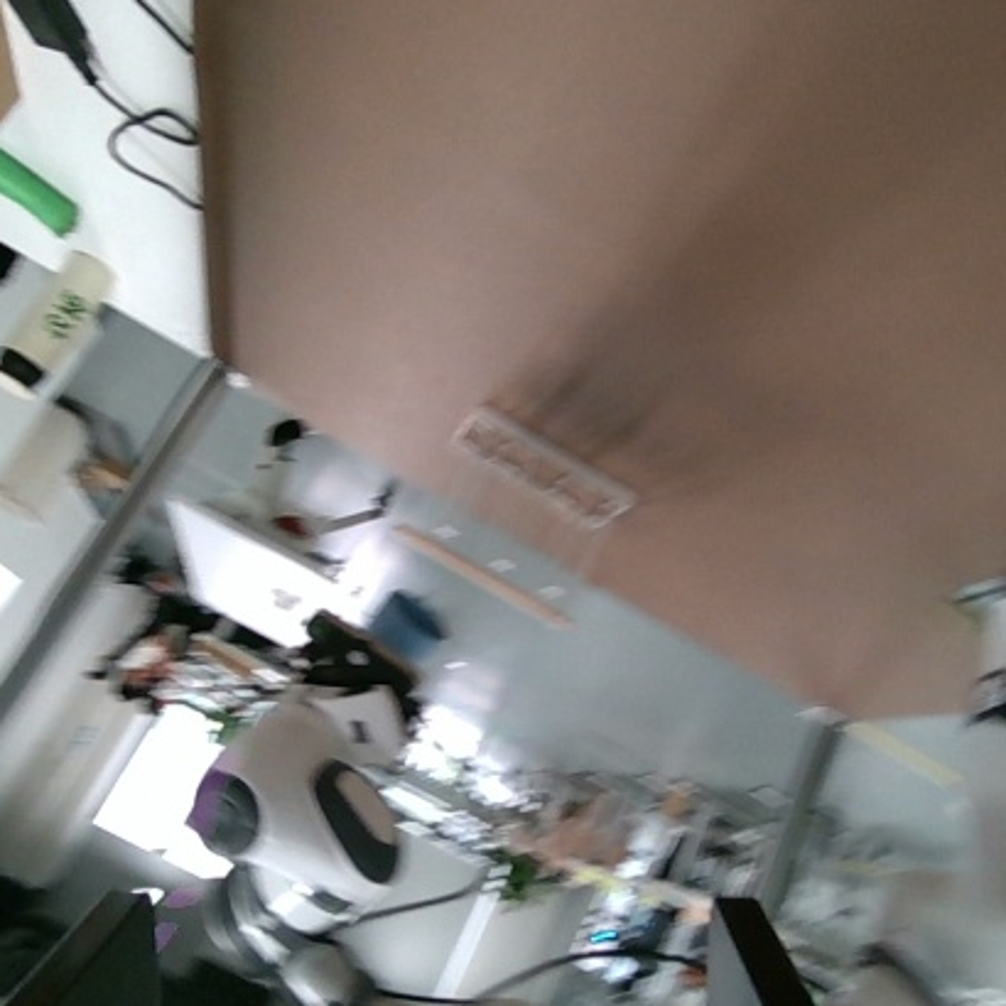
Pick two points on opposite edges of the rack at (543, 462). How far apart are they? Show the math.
Real span ~ 23.7 cm
Opposite edges: (465, 421), (617, 516)
Span in the image = sqrt((617 - 465)**2 + (516 - 421)**2) = 179 px
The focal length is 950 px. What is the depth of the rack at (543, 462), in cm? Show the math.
Depth = focal length * real span / span in the image = 950 * 23.7 / 179 = 125.8 cm
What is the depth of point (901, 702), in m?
1.413
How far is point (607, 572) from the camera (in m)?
1.490
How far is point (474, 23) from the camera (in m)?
0.657
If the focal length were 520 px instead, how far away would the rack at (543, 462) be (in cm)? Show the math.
Depth = focal length * real span / span in the image = 520 * 23.7 / 179 = 68.8 cm
